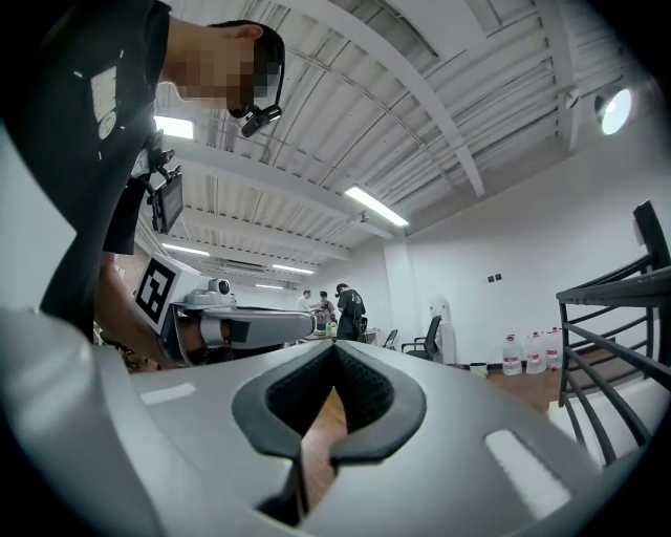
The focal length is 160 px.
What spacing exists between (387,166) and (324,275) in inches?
144.94

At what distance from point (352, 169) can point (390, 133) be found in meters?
0.663

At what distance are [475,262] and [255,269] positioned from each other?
16.541 feet

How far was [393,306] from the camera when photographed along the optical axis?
2.795m

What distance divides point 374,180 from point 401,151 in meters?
0.565

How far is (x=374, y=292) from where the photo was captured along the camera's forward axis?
11.171 feet

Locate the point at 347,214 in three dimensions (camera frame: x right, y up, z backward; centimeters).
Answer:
(18.6, 78.3, -235.2)

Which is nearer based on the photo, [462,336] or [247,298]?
[462,336]

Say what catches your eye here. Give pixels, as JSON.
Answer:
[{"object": "white wall", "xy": [504, 240]}]

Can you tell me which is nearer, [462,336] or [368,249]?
[462,336]

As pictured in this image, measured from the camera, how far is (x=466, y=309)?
1919 mm

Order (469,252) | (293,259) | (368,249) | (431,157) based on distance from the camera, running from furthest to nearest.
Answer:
(293,259)
(368,249)
(469,252)
(431,157)

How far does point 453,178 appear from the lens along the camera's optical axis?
6.297 ft

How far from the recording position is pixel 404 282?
2.718 metres

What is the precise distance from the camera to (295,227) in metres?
3.166

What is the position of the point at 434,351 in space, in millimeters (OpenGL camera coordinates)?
(1261, -1097, -1680)

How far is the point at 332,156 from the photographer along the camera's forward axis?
68.66 inches

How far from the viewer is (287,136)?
1.451m
